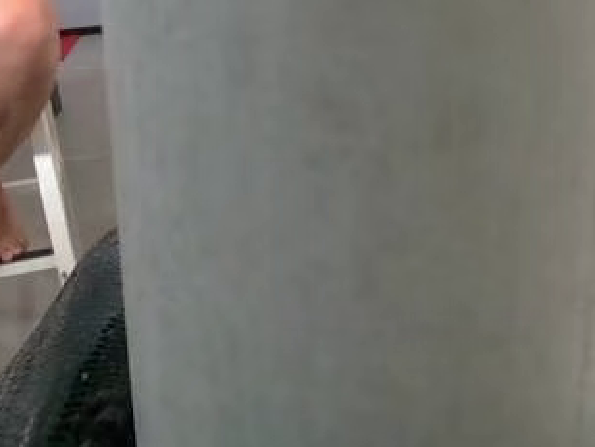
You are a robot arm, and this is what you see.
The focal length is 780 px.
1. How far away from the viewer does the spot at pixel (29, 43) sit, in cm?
103.3 centimeters
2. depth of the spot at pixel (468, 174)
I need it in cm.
5.5 centimeters
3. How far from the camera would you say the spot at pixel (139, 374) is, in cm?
6.0 centimeters
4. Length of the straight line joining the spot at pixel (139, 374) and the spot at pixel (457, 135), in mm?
29 millimeters
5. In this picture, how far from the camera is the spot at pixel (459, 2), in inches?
2.0 inches
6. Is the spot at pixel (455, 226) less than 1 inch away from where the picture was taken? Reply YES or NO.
NO
